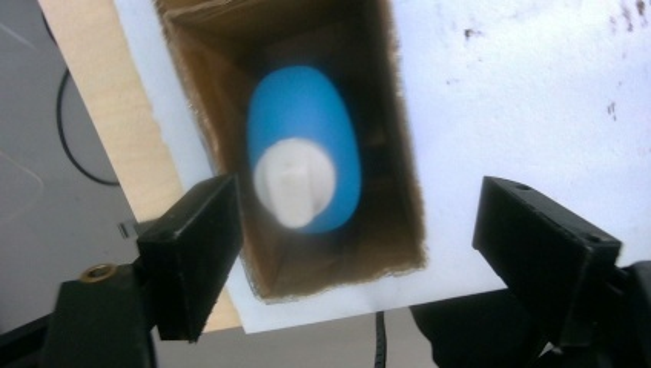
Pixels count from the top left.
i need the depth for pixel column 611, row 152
Roughly 30.2 cm from the viewpoint.

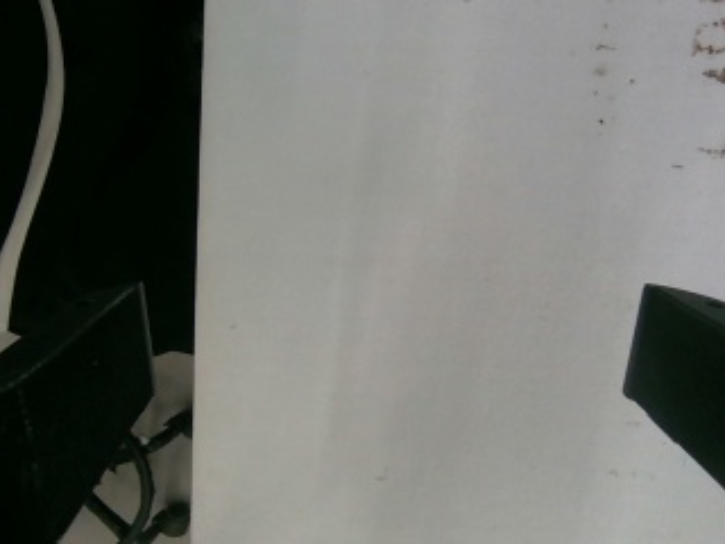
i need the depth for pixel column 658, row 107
Roughly 23.0 cm from the viewpoint.

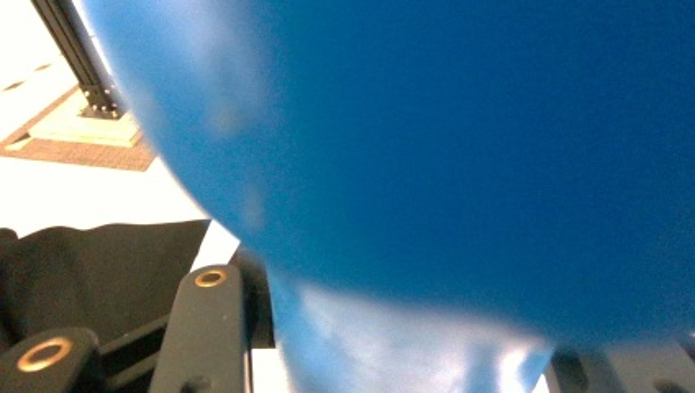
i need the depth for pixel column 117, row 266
Roughly 29.8 cm from the viewpoint.

